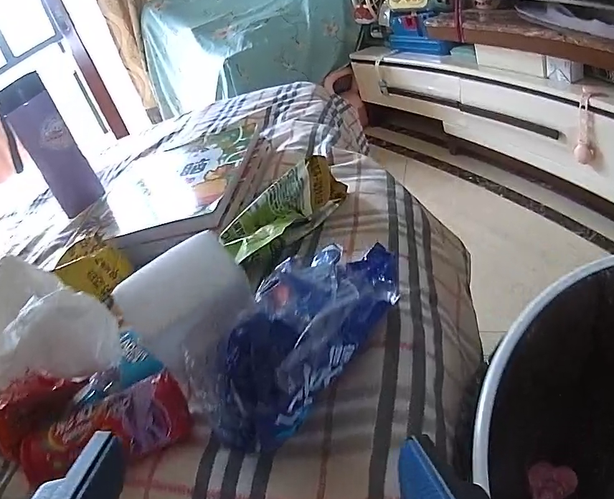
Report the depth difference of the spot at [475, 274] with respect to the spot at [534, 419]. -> roughly 0.778 metres
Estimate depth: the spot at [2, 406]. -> roughly 0.181 metres
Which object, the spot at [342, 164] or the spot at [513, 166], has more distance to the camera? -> the spot at [513, 166]
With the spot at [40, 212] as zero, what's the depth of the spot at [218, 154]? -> roughly -0.150 metres
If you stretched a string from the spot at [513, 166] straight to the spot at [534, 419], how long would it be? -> roughly 1.186 metres
